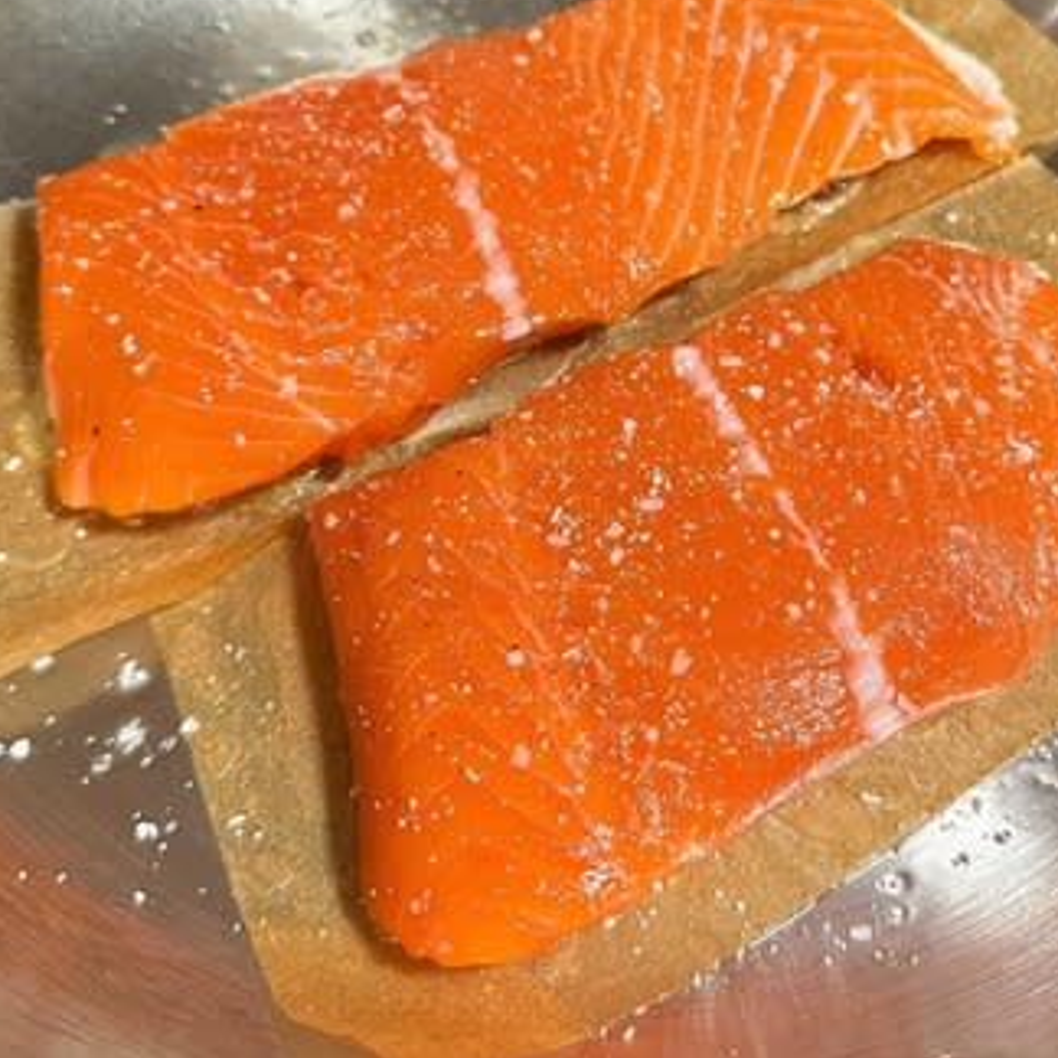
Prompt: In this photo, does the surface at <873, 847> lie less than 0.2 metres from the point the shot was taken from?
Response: No.

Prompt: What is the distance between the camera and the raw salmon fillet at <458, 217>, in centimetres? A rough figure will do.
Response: 44 centimetres.

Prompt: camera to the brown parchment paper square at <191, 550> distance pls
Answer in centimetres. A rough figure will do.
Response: 42 centimetres.

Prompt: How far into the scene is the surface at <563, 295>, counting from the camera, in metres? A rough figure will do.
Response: 0.44 metres.

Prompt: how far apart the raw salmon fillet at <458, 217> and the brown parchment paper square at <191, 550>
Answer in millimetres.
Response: 63 millimetres.

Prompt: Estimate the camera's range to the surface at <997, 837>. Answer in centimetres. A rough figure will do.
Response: 39 centimetres.

